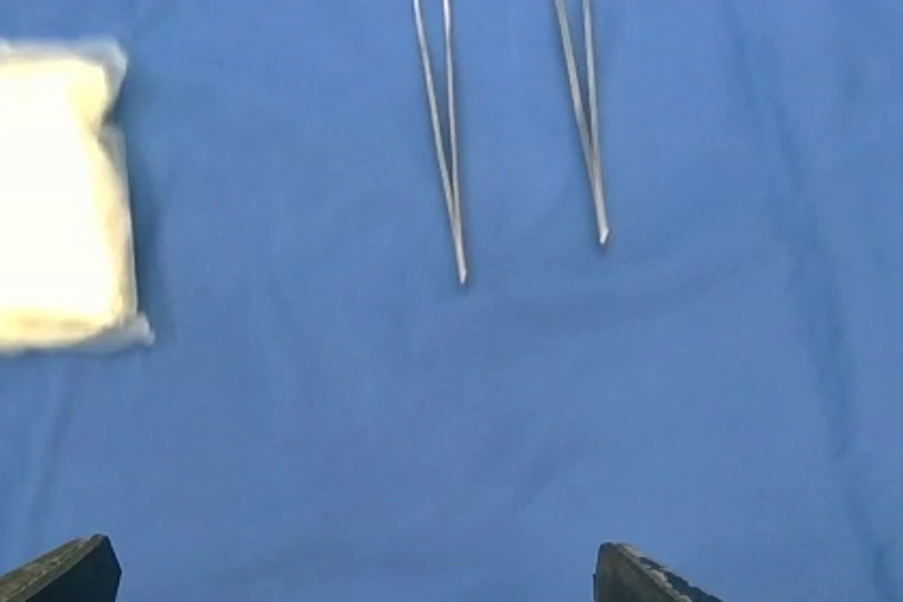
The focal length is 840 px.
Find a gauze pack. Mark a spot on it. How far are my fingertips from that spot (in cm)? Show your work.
Where the fingertips would meet: pixel (352, 560), depth ~ 14.8 cm
Gauze pack: pixel (26, 182), depth ~ 29.6 cm
Forward = object depth - fingertip depth = 29.6 - 14.8 = 14.8 cm
Right of the fingertips ~ -12.5 cm
Down from the fingertips ~ -11.1 cm
Straight-line distance = sqrt(forward**2 + right**2 + down**2) = sqrt(14.8**2 + (-12.5)**2 + (-11.1)**2) = 22.3 cm
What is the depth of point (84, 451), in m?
0.311
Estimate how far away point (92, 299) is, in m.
0.294
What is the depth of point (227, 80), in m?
0.318
